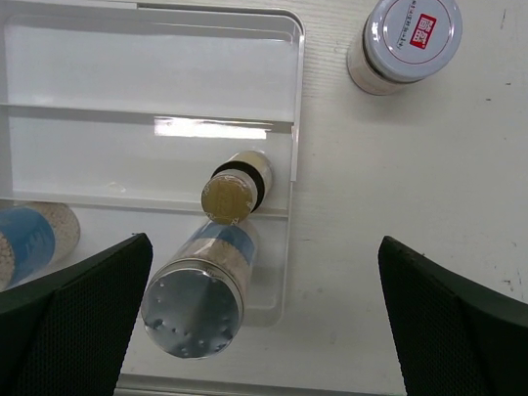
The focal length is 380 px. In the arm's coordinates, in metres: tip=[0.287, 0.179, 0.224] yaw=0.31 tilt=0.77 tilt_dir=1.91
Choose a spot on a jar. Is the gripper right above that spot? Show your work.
Jar: pixel (411, 34)
Going straight down, the gripper lands at: (281, 192)
Gap right in the image ≈ 0.088 m
Gap up in the image ≈ 0.114 m
Image right, in the arm's axes = (cos(yaw), sin(yaw)) = (cos(0.31), sin(0.31)) = (0.952, 0.305)
Image up, in the arm's axes = (-sin(yaw), cos(yaw)) = (-0.305, 0.952)
Move = gap right × image right + gap up × image up = 0.088 × (0.952, 0.305) + 0.114 × (-0.305, 0.952) = (0.049, 0.135) m
Goal = tip + move = (0.287, 0.179) + (0.049, 0.135) = (0.336, 0.314) m
Distance to move = √(0.049² + 0.135²) = 0.144 m
Lined up (within 0.02 m)? 0.144 ≥ 0.02, so no
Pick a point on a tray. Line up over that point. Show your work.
Tray: pixel (110, 106)
Going straight down, the gripper lands at: (281, 192)
Gap right in the image ≈ -0.154 m
Gap up in the image ≈ 0.079 m
Image right, in the arm's axes = (cos(yaw), sin(yaw)) = (cos(0.31), sin(0.31)) = (0.952, 0.305)
Image up, in the arm's axes = (-sin(yaw), cos(yaw)) = (-0.305, 0.952)
Move = gap right × image right + gap up × image up = -0.154 × (0.952, 0.305) + 0.079 × (-0.305, 0.952) = (-0.171, 0.028) m
Goal = tip + move = (0.287, 0.179) + (-0.171, 0.028) = (0.116, 0.207) m
Distance to move = √((-0.171)² + 0.028²) = 0.173 m
Already lined up (within 0.02 m)? 0.173 ≥ 0.02, so no
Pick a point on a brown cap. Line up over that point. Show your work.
Brown cap: pixel (228, 201)
Going straight down, the gripper lands at: (281, 192)
Gap right in the image ≈ -0.023 m
Gap up in the image ≈ 0.010 m, ignoring height (the point only appears below the landing spot because of the viewpoint)
Image right, in the arm's axes = (cos(yaw), sin(yaw)) = (cos(0.31), sin(0.31)) = (0.952, 0.305)
Image up, in the arm's axes = (-sin(yaw), cos(yaw)) = (-0.305, 0.952)
Move = gap right × image right + gap up × image up = -0.023 × (0.952, 0.305) + 0.010 × (-0.305, 0.952) = (-0.025, 0.003) m
Goal = tip + move = (0.287, 0.179) + (-0.025, 0.003) = (0.262, 0.182) m
Distance to move = √((-0.025)² + 0.003²) = 0.025 m
Already lined up (within 0.02 m)? 0.025 ≥ 0.02, so no
